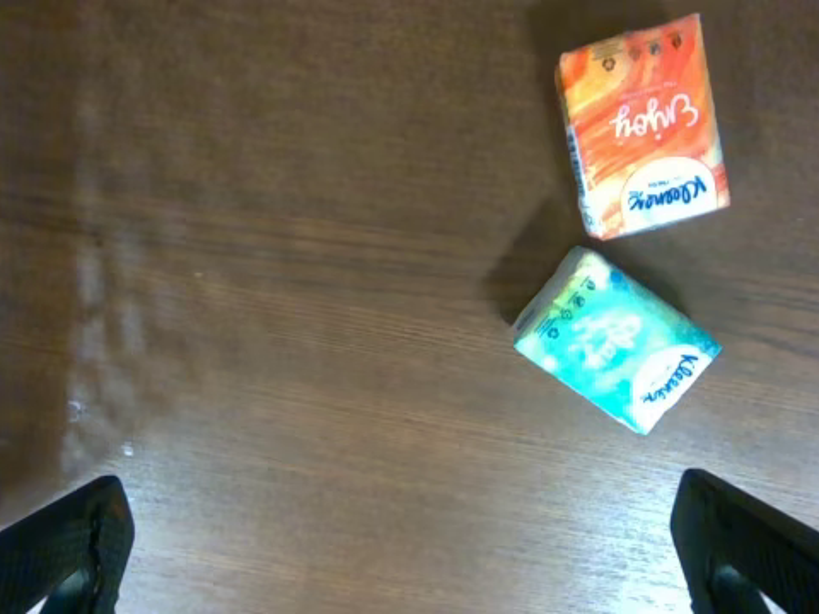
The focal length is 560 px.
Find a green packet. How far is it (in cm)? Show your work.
Pixel: (599, 331)
Edges: (578, 392), (649, 291)
Size in pixels = √((649 - 578)² + (392 - 291)²) = 123 px
Actual size ≈ 5.2 cm
Depth = focal length × actual size / size in pixels = 560 × 5.2 / 123 = 23.7 cm
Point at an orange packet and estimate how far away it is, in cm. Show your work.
Pixel: (633, 86)
Edges: (625, 33), (658, 226)
Size in pixels = √((658 - 625)² + (226 - 33)²) = 196 px
Actual size ≈ 7.6 cm
Depth = focal length × actual size / size in pixels = 560 × 7.6 / 196 = 21.7 cm
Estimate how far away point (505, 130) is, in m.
0.25
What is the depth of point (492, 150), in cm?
24.8
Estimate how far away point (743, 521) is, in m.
0.08
